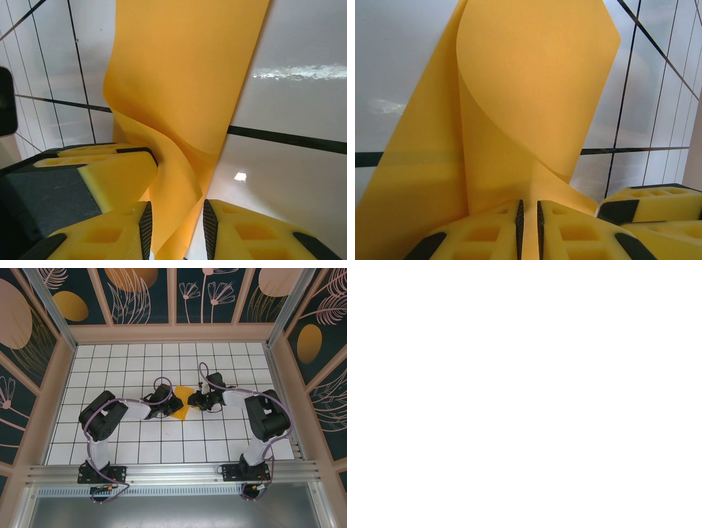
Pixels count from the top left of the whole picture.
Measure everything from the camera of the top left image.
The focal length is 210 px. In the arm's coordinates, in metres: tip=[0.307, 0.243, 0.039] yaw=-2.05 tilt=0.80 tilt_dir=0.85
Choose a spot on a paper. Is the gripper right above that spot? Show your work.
Paper: at (184, 70)
Where the gripper would land: (215, 186)
Offset right in the image ≈ -0.018 m
Offset up in the image ≈ 0.058 m
Image right, in the arm's axes = (cos(yaw), sin(yaw)) = (cos(-2.05), sin(-2.05)) = (-0.461, -0.887)
Image up, in the arm's axes = (-sin(yaw), cos(yaw)) = (0.887, -0.461)
Move = offset right × image right + offset up × image up = -0.018 × (-0.461, -0.887) + 0.058 × (0.887, -0.461) = (0.060, -0.011) m
New position = tip + move = (0.307, 0.243) + (0.060, -0.011) = (0.367, 0.232) m
Length of the move = √(0.060² + (-0.011)²) = 0.061 m
Lined up (within 0.02 m)? 0.061 ≥ 0.02, so no
